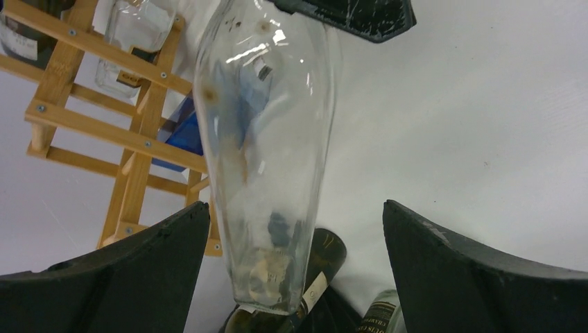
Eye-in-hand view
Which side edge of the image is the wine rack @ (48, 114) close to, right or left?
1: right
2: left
2
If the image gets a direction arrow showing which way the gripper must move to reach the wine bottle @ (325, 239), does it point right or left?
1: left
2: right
2
